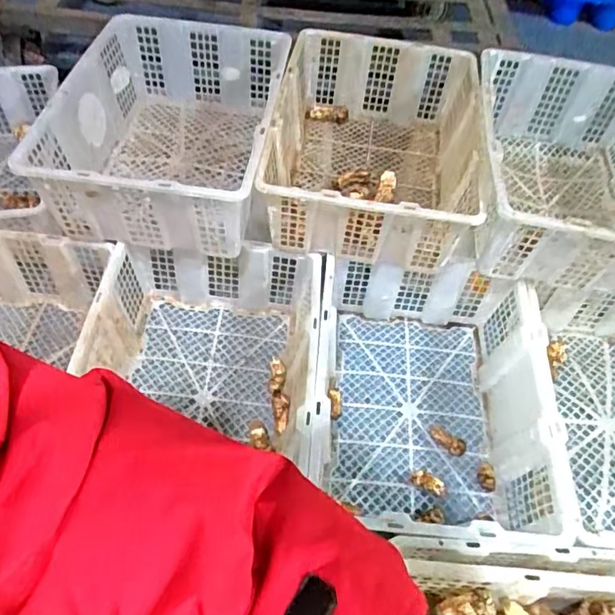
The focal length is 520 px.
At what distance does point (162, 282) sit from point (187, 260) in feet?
0.270

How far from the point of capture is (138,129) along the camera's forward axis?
1068 millimetres

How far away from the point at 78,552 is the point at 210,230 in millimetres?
598

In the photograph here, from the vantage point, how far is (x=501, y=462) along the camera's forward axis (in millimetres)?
823

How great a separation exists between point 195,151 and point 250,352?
1.330 feet

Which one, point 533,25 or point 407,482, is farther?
point 533,25

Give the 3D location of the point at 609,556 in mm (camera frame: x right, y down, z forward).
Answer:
(378, 312, 646)

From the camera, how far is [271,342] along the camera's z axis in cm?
95.9

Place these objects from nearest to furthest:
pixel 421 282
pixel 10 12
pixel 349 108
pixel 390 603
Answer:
1. pixel 390 603
2. pixel 421 282
3. pixel 349 108
4. pixel 10 12

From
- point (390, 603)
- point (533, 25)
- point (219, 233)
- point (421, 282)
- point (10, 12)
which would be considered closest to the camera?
point (390, 603)

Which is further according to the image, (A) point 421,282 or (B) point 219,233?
(A) point 421,282

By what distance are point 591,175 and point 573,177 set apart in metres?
0.036

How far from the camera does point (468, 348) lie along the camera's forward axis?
0.968 meters

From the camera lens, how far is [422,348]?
0.963m

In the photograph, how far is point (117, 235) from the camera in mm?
861

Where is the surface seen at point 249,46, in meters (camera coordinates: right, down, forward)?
(-0.111, -0.497, 0.983)

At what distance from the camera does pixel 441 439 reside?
2.817 feet

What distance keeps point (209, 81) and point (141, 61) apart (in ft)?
0.476

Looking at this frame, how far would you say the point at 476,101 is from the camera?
0.865m

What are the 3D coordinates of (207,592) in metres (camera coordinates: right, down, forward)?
(-0.050, 0.142, 0.257)

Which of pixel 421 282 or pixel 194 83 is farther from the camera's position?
pixel 194 83

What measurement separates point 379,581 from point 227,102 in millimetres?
1045

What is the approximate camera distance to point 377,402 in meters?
0.902
